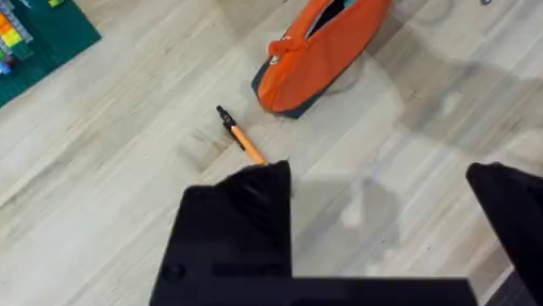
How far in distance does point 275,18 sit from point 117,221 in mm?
322

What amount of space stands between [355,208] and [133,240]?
0.268 m

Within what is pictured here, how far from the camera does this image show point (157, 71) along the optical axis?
0.500 metres

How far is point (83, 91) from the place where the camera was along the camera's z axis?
0.495m

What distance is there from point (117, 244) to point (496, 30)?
56.5 centimetres

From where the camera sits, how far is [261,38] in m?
0.508

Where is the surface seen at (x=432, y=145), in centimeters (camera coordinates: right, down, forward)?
(20.8, -1.0, 49.1)

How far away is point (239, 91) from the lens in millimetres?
497

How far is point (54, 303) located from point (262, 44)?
394 millimetres

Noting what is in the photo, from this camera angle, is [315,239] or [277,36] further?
[277,36]

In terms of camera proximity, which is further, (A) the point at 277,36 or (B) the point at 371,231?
(A) the point at 277,36

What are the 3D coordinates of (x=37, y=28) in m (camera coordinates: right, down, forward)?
(-0.295, -0.158, 0.502)

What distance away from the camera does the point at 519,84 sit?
504 mm

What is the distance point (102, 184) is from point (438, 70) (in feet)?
1.479

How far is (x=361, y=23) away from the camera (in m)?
0.442

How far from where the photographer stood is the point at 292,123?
49.2cm

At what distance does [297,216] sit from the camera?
1.559ft

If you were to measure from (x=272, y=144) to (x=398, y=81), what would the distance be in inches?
7.39

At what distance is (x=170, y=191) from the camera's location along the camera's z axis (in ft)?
1.570

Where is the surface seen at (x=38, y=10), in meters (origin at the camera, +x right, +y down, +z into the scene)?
(-0.296, -0.182, 0.505)
